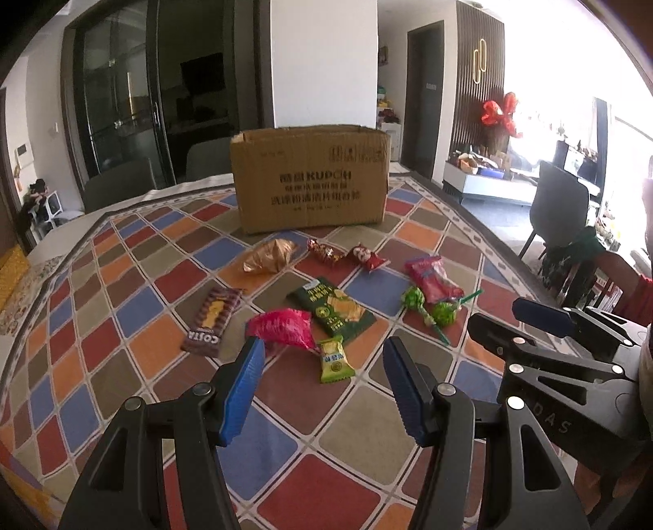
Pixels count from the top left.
Work out whether pixel (465, 99) or pixel (376, 236) is the more distant one.
Answer: pixel (465, 99)
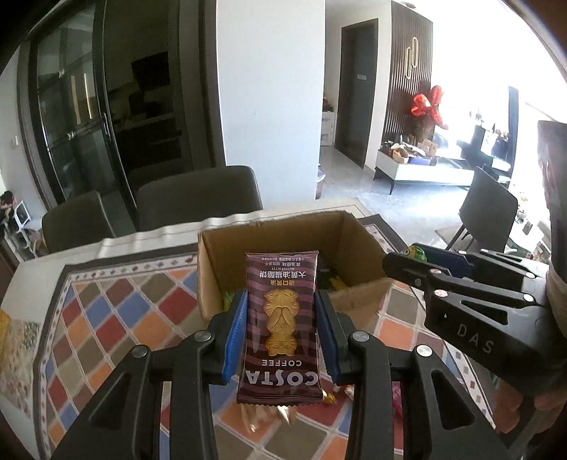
Work out whether pixel (301, 88) or pixel (359, 224) is the more distant one.
Answer: pixel (301, 88)
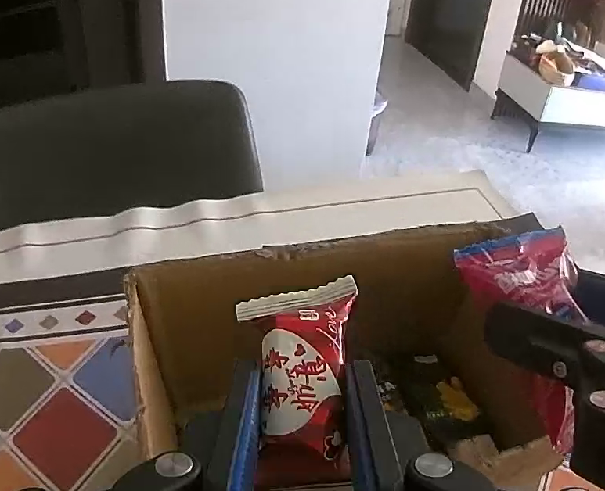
Work out whether pixel (439, 80) or pixel (346, 478) is the more distant one.
Answer: pixel (439, 80)
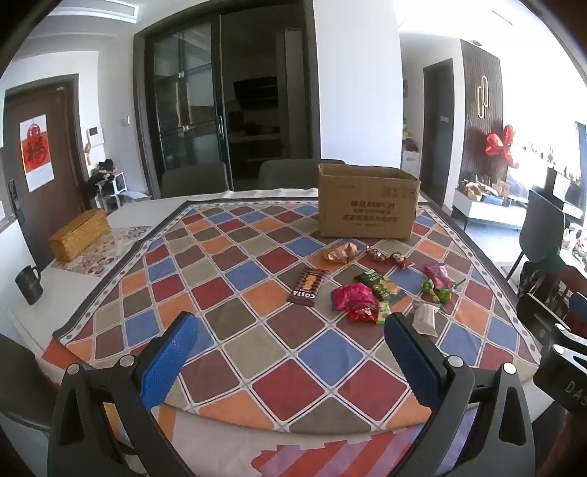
Work out whether pixel (447, 152) or pixel (384, 375) is the more distant one.
Answer: pixel (447, 152)
